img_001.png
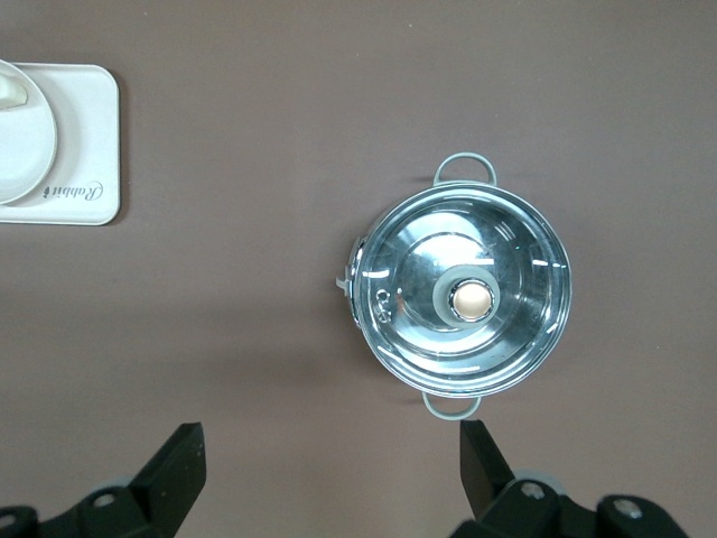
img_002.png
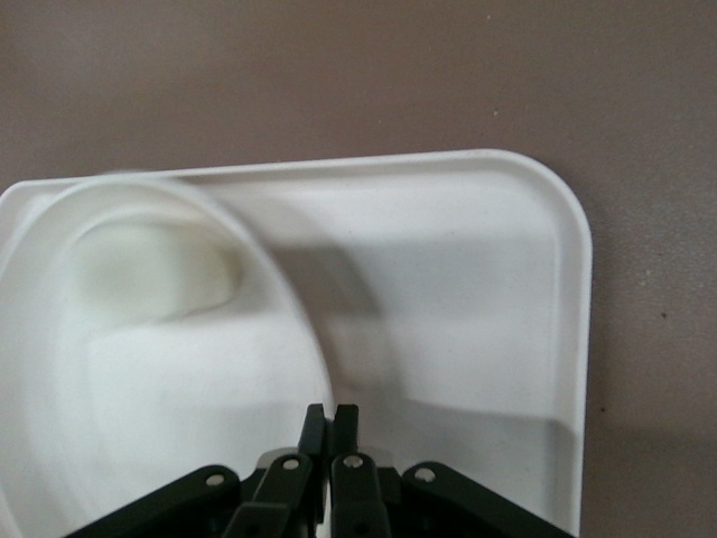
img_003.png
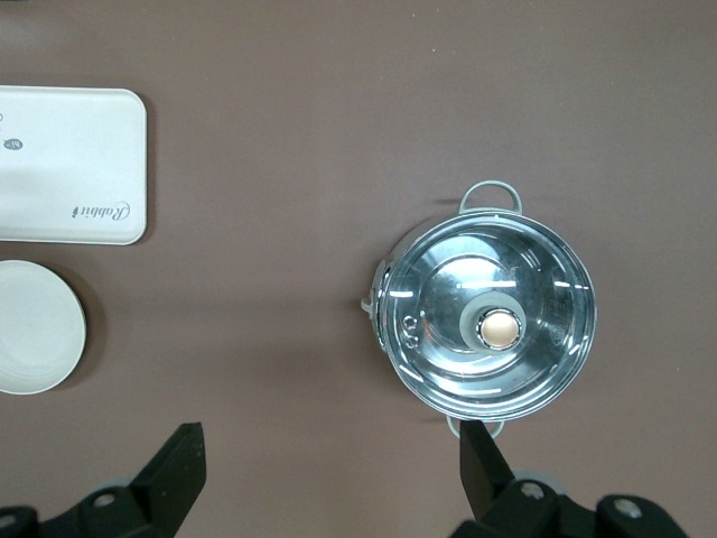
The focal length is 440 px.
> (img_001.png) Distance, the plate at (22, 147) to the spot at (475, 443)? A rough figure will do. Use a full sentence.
Taking depth into account, the plate at (22, 147) and the spot at (475, 443) are 74 centimetres apart.
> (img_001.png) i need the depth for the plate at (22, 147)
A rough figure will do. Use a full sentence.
In camera coordinates, the plate at (22, 147) has a depth of 61 centimetres.
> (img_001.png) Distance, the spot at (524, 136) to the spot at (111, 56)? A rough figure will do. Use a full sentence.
The actual distance between the spot at (524, 136) and the spot at (111, 56) is close to 59 centimetres.
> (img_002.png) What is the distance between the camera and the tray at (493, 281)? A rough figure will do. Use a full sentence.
The estimated depth of the tray at (493, 281) from the camera is 15 centimetres.
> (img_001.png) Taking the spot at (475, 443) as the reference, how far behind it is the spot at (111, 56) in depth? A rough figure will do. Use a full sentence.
The depth offset of the spot at (111, 56) relative to the spot at (475, 443) is 47 centimetres.
